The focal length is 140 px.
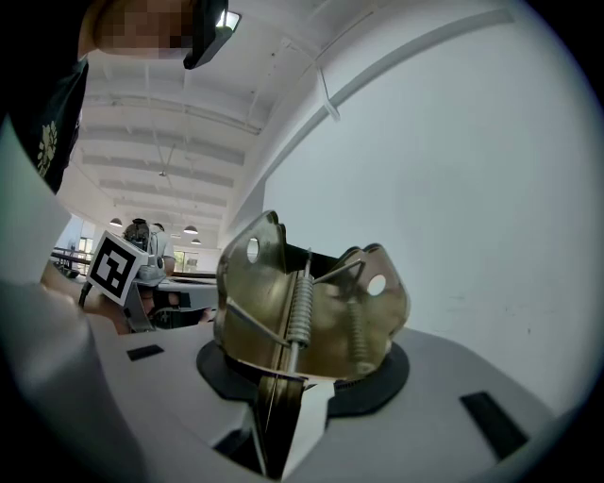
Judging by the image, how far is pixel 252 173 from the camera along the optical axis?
211.1cm

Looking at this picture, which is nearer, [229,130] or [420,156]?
[420,156]

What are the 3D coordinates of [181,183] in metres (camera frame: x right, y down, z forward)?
(-3.705, -1.794, 3.375)

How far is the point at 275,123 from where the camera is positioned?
1495 millimetres

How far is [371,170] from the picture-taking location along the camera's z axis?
0.485 m

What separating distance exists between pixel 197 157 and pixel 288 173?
114.32 inches

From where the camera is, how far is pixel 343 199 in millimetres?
588

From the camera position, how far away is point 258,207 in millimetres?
2189

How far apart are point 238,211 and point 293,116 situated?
177.9 cm

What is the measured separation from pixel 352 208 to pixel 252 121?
2.304 m

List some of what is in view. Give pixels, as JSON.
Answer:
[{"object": "metal clip", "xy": [311, 308]}]

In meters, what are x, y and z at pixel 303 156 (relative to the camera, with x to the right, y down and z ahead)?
(-0.003, -0.596, 0.897)

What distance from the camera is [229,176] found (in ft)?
11.582

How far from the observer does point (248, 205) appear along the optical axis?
211.0 cm

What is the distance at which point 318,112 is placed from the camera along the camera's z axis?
2.370ft

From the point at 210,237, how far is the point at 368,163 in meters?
6.427

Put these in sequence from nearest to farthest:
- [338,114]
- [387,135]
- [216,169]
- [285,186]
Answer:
1. [387,135]
2. [338,114]
3. [285,186]
4. [216,169]

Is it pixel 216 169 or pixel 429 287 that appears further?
pixel 216 169
